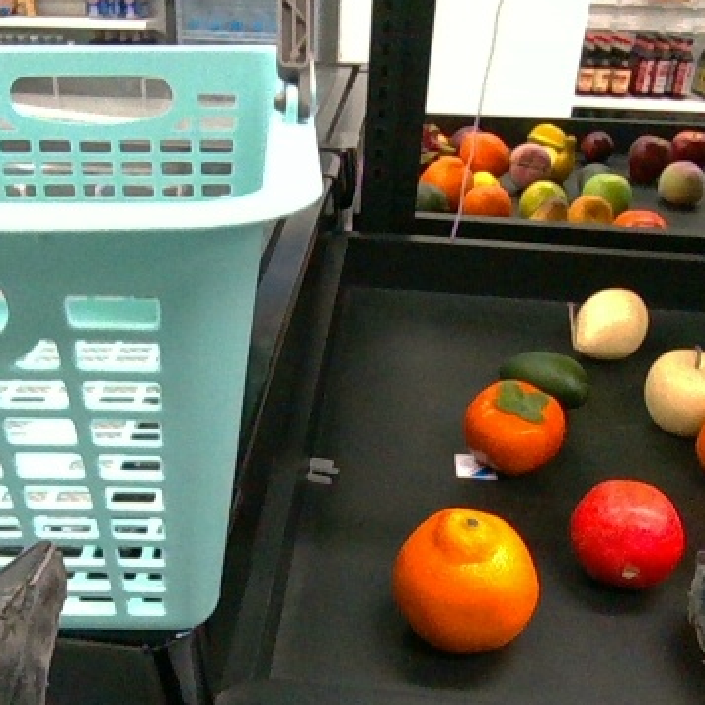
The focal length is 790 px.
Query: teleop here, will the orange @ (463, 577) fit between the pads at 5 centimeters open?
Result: No.
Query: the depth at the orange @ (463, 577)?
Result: 49.5 centimeters.
